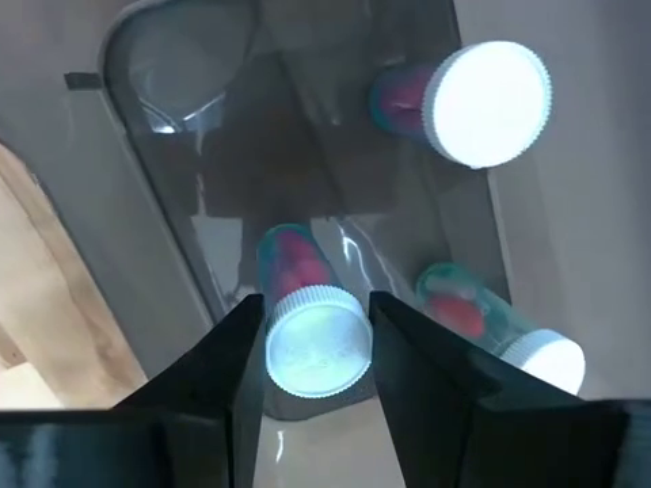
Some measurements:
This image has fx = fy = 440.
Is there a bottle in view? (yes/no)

yes

